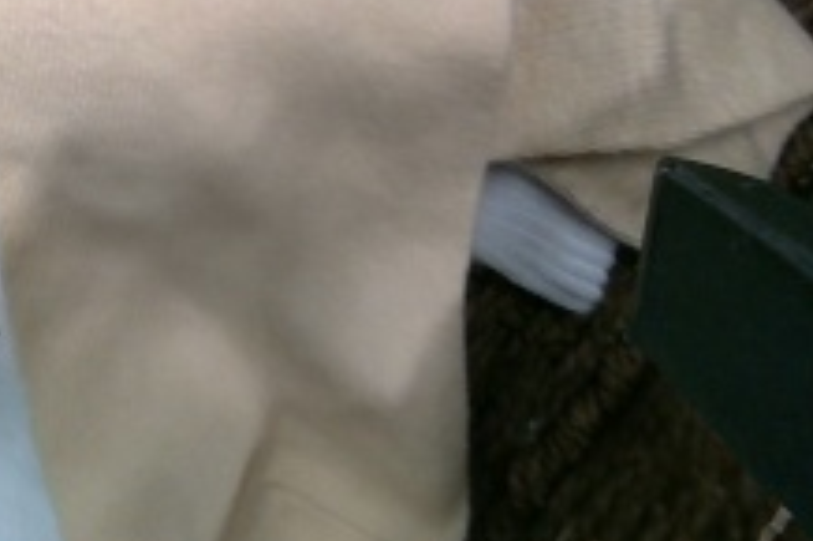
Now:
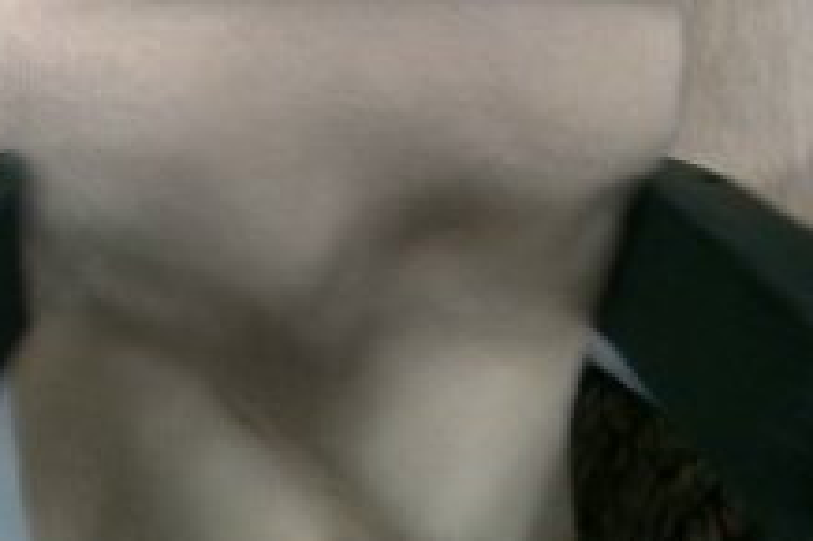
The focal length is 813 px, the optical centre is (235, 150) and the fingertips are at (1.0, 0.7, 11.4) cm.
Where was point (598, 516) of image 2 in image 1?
[496, 396]
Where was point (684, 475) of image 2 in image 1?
[568, 361]
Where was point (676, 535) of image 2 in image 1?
[563, 411]
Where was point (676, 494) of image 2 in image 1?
[562, 377]
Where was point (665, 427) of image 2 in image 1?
[550, 320]
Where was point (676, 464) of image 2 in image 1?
[562, 352]
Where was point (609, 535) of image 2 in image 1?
[506, 411]
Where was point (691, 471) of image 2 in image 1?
[574, 357]
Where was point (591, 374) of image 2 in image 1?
[482, 270]
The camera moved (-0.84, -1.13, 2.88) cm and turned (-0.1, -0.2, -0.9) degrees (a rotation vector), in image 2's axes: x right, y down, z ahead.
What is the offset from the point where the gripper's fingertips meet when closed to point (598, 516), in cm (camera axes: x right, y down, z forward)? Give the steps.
Match in image 1: (496, 396)
Lens distortion: small
With the camera's turn undone = (496, 396) rotated by (0.1, 0.2, 0.9) degrees = (495, 399)
Parallax in y = 399 − 516 = -117 px
Pixels from centre = 399 − 150 = 249 px
Depth = (focal length × move down − pixels from centre × move ahead) ÷ parallax = (813 × (-1.13) − 249 × 2.88) ÷ (-117) = (-918.69 − 717.12) ÷ (-117) = -1635.81 ÷ (-117) = 14.0 cm
Right of the camera = (x − centre x) × depth ÷ focal length = (598 − 235) × 14.0 ÷ 813 = 6.3 cm
Down from the camera = (y − centre y) × depth ÷ focal length = (516 − 150) × 14.0 ÷ 813 = 6.3 cm
From the fingertips = (right, down, depth) − fingertips = (6.3, 6.3, 14.0) − (1.0, 0.7, 11.4) = (5.3, 5.6, 2.6) cm
Between the fingers? no
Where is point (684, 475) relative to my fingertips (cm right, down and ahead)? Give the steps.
Match in image 1: (568, 361)
Lens distortion: small
With the camera's turn undone = (568, 361) rotated by (0.1, 0.2, 0.9) degrees = (568, 365)
Parallax in x = 568 − 684 = -116 px
Pixels from centre = 568 − 235 = 333 px
Depth = (focal length × move right − pixels from centre × move ahead) ÷ parallax = (813 × (-0.84) − 333 × 2.88) ÷ (-116) = (-682.92 − 959.04) ÷ (-116) = -1641.96 ÷ (-116) = 14.2 cm
Right of the camera = (x − centre x) × depth ÷ focal length = (684 − 235) × 14.2 ÷ 813 = 7.8 cm
Down from the camera = (y − centre y) × depth ÷ focal length = (475 − 150) × 14.2 ÷ 813 = 5.7 cm
From the fingertips = (right, down, depth) − fingertips = (7.8, 5.7, 14.2) − (1.0, 0.7, 11.4) = (6.8, 5.0, 2.8) cm
Between the fingers? no
